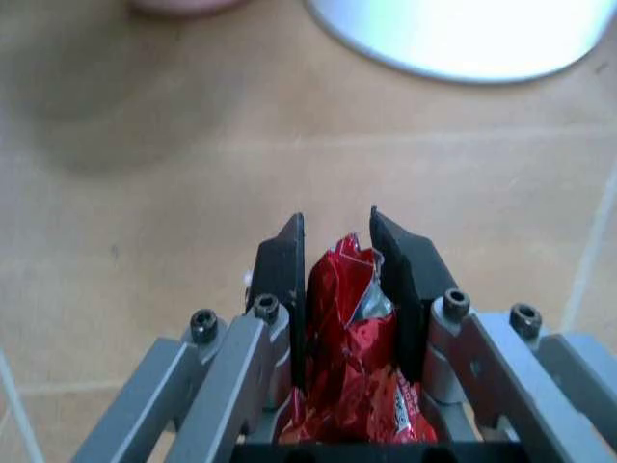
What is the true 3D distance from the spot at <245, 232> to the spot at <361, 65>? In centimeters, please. In the real scene, the spot at <245, 232> and the spot at <361, 65> are separated by 19.0 centimetres, point to point.
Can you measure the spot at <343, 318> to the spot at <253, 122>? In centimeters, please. The vector from the spot at <343, 318> to the spot at <253, 122> has a length of 21.3 centimetres.
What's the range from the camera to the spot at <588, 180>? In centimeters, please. Seen from the camera, the spot at <588, 180> lies at a depth of 24.6 centimetres.
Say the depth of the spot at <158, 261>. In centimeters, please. The camera depth at the spot at <158, 261> is 22.3 centimetres.
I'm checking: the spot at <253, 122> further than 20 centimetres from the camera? Yes
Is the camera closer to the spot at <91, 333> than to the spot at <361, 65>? Yes
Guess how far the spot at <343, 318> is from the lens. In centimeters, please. Relative to the camera, the spot at <343, 318> sits at a depth of 11.1 centimetres.
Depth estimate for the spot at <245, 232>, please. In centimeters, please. The photo places the spot at <245, 232> at a depth of 23.2 centimetres.
